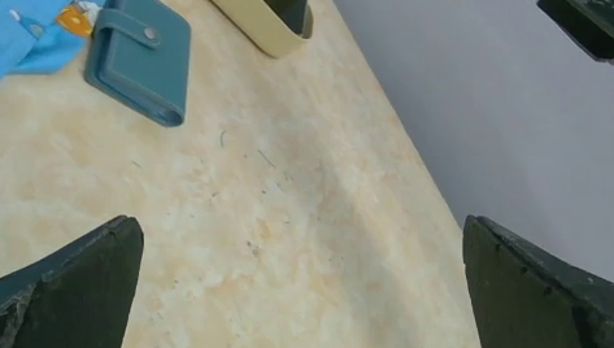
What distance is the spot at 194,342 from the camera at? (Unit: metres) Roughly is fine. about 0.36 m
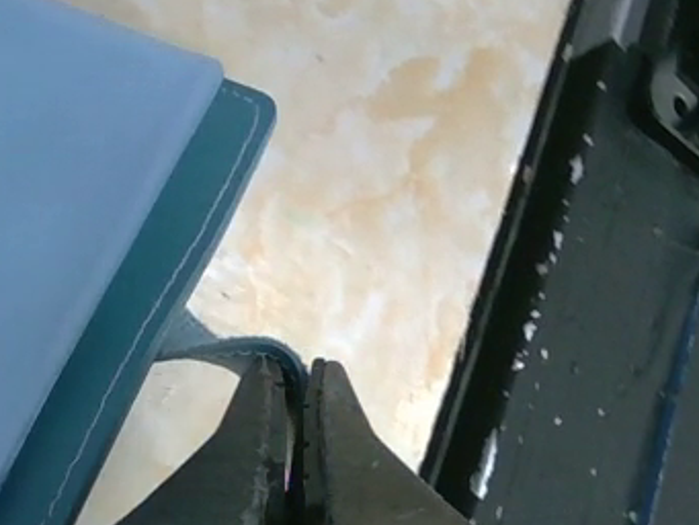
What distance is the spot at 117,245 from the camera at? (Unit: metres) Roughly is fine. about 0.15 m
